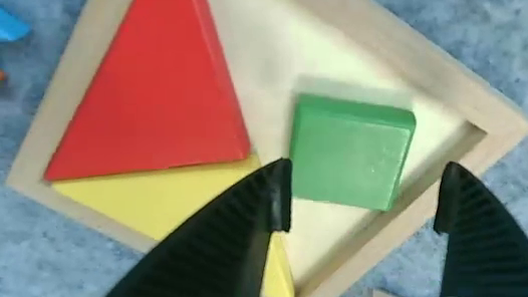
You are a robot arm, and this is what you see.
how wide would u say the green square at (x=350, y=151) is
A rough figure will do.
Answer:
approx. 3 cm
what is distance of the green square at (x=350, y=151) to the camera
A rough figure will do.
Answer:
approx. 14 cm
